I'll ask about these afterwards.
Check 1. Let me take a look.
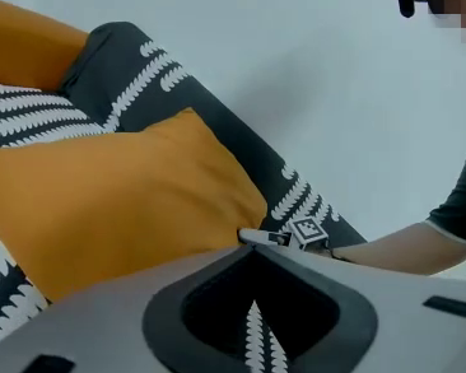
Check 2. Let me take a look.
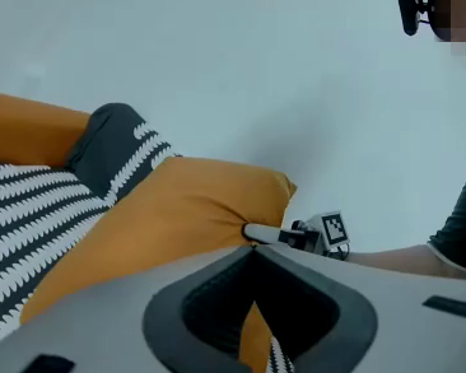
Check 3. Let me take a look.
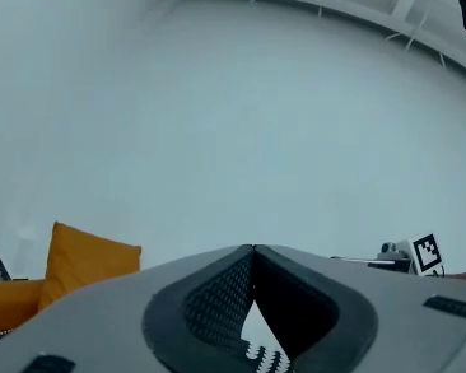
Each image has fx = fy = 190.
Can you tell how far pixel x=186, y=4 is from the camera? approx. 1.149 meters
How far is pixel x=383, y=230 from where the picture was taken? approx. 0.752 meters
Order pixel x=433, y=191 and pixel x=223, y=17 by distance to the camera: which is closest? pixel x=433, y=191
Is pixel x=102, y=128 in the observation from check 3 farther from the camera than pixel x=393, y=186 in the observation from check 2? yep
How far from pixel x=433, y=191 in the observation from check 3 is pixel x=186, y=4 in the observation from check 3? approx. 2.206 meters
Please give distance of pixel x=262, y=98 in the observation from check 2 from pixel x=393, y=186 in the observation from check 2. approx. 0.669 meters
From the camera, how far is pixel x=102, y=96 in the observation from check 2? approx. 0.696 meters
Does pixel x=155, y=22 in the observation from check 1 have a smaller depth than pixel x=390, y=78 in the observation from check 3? yep
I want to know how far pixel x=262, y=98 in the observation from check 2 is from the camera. approx. 0.647 meters
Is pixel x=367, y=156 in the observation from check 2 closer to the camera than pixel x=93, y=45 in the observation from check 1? nope
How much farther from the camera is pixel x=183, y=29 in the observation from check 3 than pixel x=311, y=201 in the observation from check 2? 0.367 meters
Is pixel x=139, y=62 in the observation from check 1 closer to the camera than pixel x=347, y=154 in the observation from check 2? yep
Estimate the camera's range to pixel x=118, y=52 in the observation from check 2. approx. 0.649 meters
